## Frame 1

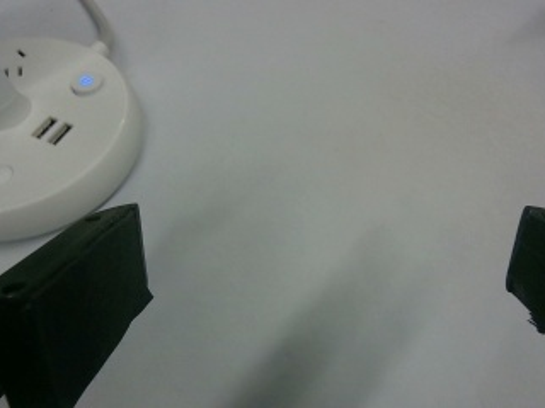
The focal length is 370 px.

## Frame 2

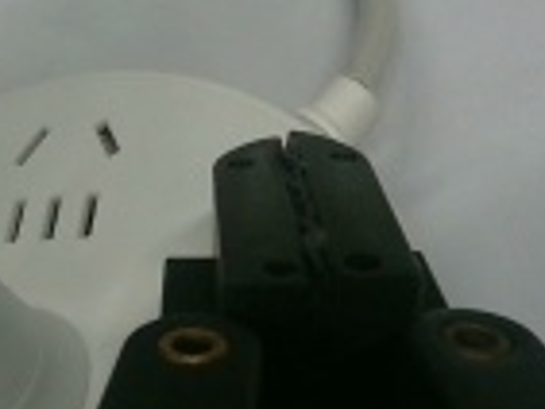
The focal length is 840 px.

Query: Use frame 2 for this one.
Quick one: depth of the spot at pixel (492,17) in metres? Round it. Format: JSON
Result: {"answer_m": 0.17}
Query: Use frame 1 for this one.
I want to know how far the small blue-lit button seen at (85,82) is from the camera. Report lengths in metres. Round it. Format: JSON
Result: {"answer_m": 0.20}
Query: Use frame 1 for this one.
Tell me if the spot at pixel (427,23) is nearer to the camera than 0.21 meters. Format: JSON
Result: {"answer": false}
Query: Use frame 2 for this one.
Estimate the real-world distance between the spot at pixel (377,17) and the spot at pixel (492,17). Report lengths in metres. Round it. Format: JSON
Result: {"answer_m": 0.02}
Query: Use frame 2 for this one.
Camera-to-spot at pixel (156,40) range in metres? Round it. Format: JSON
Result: {"answer_m": 0.19}
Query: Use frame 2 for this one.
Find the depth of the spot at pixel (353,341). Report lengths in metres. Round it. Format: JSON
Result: {"answer_m": 0.08}
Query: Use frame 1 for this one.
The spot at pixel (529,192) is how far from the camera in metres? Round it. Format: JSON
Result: {"answer_m": 0.21}
